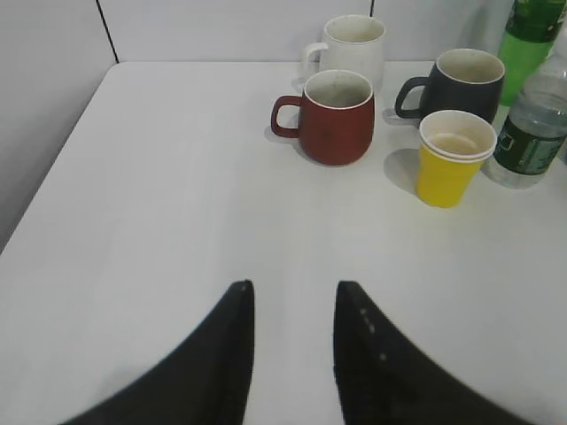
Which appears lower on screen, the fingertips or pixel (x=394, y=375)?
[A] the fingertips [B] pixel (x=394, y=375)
B

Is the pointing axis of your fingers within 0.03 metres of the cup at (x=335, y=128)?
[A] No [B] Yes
A

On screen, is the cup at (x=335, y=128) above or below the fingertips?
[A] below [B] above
B

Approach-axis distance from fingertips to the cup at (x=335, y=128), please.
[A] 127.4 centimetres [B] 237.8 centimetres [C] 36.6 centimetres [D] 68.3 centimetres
C

